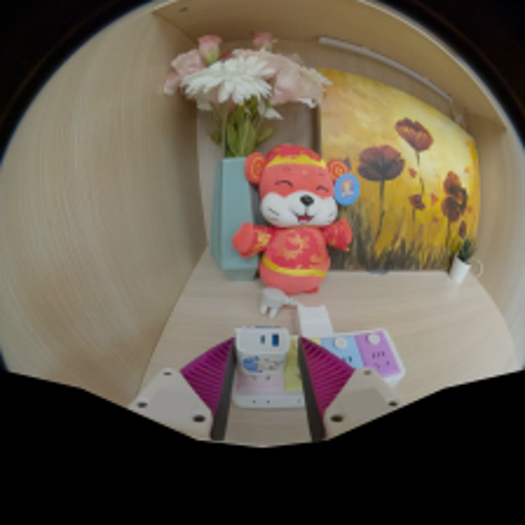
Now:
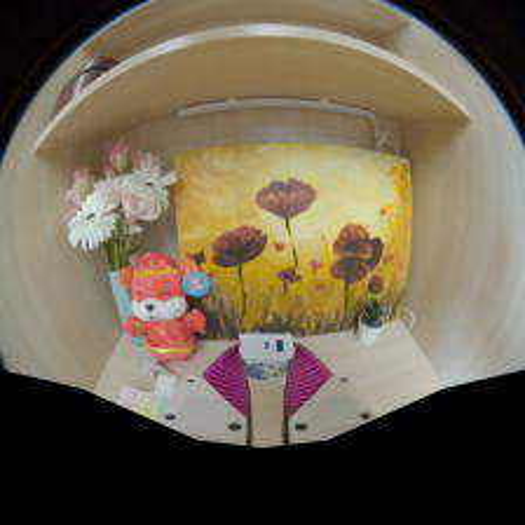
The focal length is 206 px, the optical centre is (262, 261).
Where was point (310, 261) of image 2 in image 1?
[431, 193]
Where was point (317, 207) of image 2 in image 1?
[434, 150]
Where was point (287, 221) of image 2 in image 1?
[417, 153]
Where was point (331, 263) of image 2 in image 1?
[442, 200]
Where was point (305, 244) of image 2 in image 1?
[428, 177]
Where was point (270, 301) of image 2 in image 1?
[401, 225]
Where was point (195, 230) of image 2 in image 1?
[342, 136]
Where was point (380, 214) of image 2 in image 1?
[465, 171]
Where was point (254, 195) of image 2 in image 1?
[393, 123]
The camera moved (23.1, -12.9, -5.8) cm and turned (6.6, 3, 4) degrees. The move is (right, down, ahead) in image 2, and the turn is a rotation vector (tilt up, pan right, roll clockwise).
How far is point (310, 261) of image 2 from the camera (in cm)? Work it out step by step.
Match in image 1: (431, 193)
Lens distortion: too large to triangulate
Depth by eye: about 38.5 cm
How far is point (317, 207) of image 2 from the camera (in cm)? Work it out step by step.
Match in image 1: (434, 150)
Lens distortion: too large to triangulate
Depth by eye: about 35.8 cm
